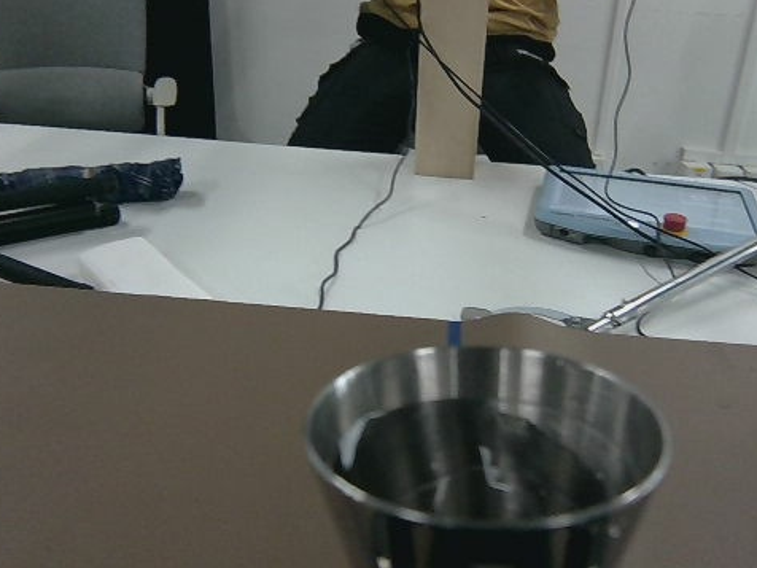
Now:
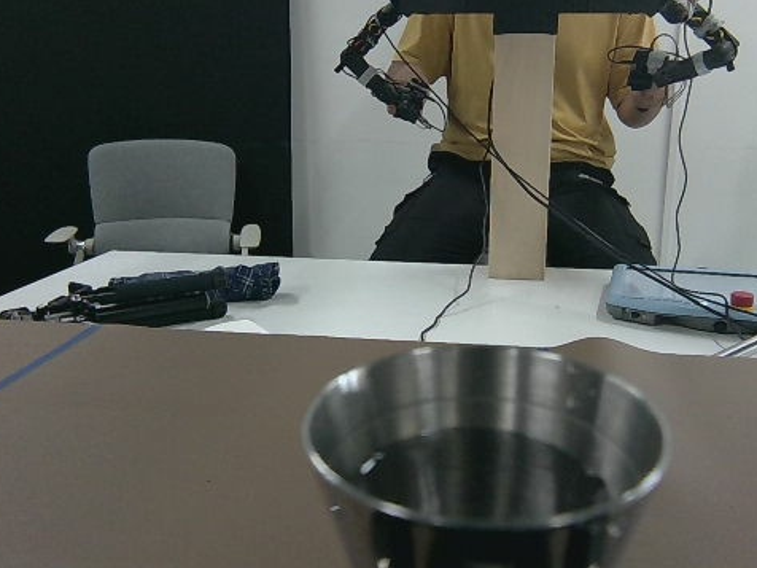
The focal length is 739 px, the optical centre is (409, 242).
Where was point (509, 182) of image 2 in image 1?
[439, 73]
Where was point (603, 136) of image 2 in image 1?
[547, 4]
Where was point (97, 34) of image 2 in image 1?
out of view
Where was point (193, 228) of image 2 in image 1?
[100, 79]
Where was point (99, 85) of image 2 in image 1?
out of view
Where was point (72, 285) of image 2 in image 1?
out of view
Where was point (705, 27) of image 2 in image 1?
out of view
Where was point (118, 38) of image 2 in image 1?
out of view
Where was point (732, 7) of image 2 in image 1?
out of view
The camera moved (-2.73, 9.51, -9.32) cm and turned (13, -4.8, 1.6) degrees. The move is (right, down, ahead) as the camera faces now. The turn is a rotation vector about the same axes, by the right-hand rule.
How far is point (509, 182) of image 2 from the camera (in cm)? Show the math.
Same point in image 1: (439, 73)
Lens distortion: small
Corrected for the turn = (439, 73) rotated by (-13, 4.8, -1.6) degrees = (498, 241)
Shift in y = 241 − 182 = 59 px
Pixels from centre = 241 − 242 = -1 px
Depth = (focal length × move down − pixels from centre × move ahead) / shift = (739 × 9.51 − (-1) × (-9.32)) / 59 = (7027.89 − 9.32) / 59 = 7018.57 / 59 = 119.0 cm
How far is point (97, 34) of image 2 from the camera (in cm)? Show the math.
Same point in image 1: out of view, so can't triangulate
Estimated depth ≈ 230.2 cm
